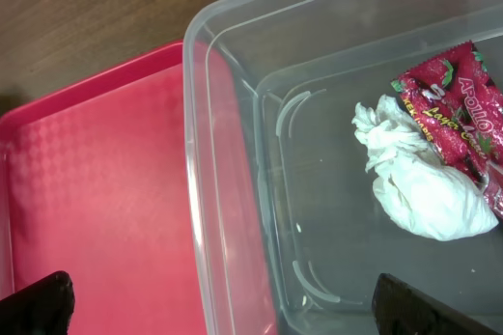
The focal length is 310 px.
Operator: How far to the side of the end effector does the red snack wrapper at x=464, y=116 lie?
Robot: 13.6 centimetres right, roughly.
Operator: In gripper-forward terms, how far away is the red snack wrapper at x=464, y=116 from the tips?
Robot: Still 10.1 centimetres.
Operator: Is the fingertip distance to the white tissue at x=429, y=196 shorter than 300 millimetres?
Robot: Yes
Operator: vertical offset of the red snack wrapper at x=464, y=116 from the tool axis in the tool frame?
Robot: Shift 2.8 centimetres up.
